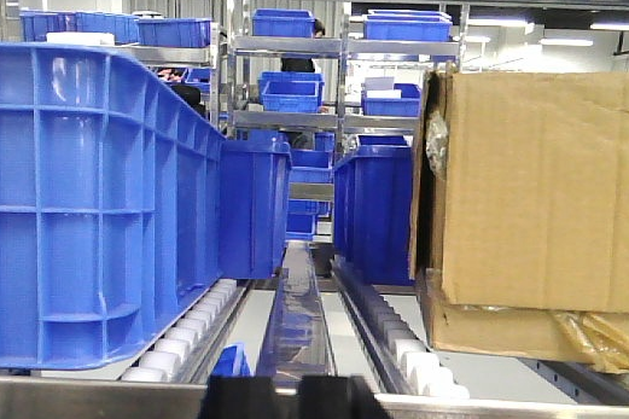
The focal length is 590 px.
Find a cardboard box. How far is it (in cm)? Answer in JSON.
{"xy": [542, 216], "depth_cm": 40.1}
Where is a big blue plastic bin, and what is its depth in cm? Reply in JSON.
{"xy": [46, 259], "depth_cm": 30.7}
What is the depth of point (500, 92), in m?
0.400
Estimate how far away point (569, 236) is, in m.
0.400
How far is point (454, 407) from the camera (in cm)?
24.5
